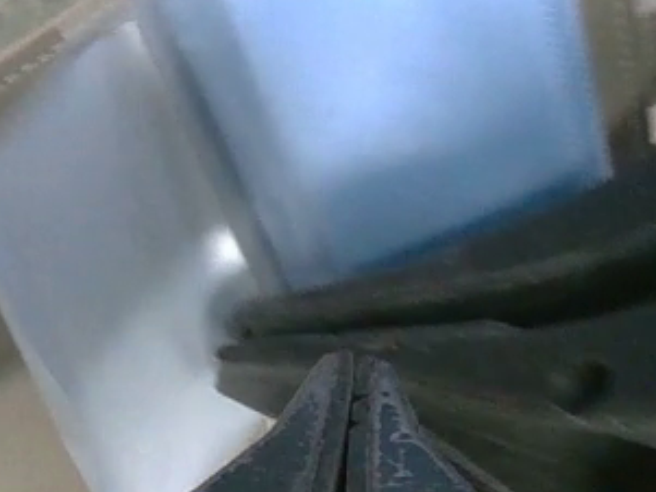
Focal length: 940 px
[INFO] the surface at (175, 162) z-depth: 17.9 cm.
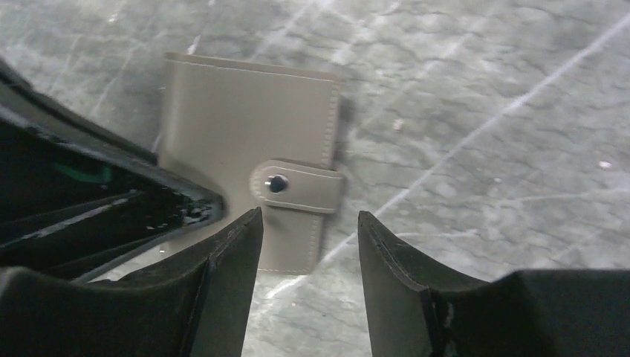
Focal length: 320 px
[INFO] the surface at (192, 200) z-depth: 13.9 cm.
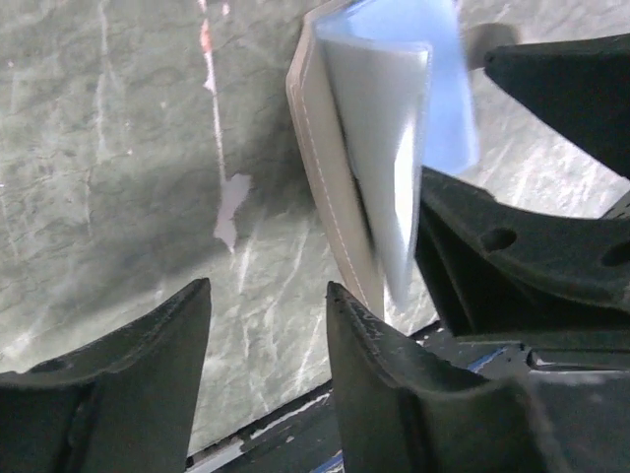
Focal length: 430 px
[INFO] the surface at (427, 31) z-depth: 18.8 cm.
